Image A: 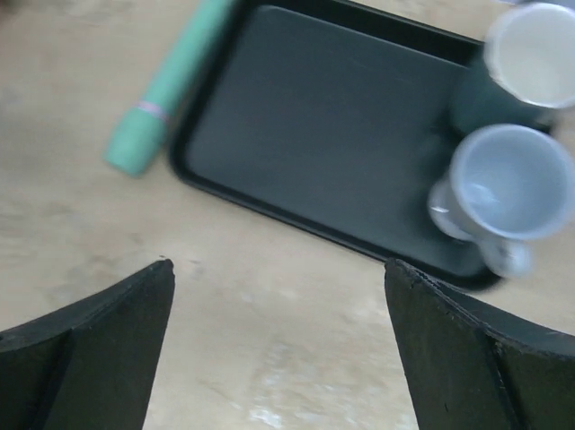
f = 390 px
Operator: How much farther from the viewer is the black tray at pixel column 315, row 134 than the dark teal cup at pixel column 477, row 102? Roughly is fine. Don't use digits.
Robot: eight centimetres
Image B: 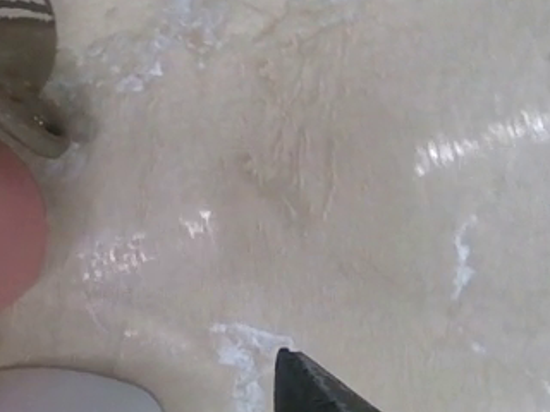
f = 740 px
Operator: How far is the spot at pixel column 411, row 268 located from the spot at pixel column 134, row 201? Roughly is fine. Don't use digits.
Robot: ten centimetres
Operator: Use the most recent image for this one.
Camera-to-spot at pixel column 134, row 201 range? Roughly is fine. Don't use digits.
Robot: twenty-eight centimetres
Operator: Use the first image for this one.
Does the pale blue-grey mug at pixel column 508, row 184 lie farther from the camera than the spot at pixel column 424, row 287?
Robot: yep
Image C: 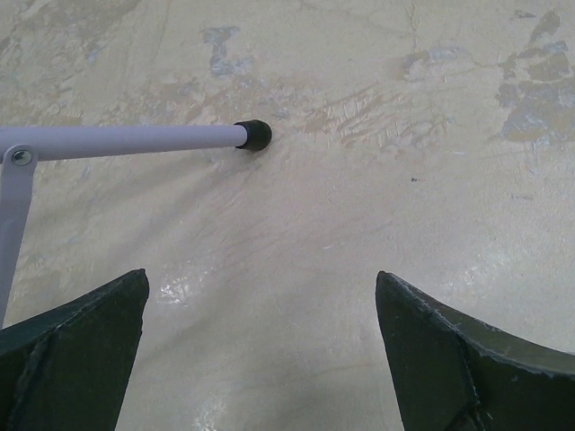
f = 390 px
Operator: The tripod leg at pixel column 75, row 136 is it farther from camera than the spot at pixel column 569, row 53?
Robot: nope
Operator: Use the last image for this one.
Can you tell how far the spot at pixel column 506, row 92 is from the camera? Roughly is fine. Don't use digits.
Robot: twenty-six centimetres
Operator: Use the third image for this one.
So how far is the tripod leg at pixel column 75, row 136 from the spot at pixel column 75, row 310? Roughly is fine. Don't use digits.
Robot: eight centimetres
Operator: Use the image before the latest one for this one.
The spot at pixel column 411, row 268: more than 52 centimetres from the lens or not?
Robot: nope
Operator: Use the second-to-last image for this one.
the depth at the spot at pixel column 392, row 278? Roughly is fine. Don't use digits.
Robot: twenty-eight centimetres
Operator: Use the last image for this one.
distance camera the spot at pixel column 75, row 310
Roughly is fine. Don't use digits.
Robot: ten centimetres
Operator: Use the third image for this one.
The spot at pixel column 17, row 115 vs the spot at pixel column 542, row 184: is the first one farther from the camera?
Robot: yep
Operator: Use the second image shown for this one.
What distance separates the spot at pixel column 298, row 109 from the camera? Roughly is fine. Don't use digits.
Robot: twenty-seven centimetres
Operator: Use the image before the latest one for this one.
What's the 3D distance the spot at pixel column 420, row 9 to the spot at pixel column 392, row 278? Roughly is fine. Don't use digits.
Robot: nine centimetres
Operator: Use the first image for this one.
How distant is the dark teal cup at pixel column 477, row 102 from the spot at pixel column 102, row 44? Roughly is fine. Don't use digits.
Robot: forty centimetres
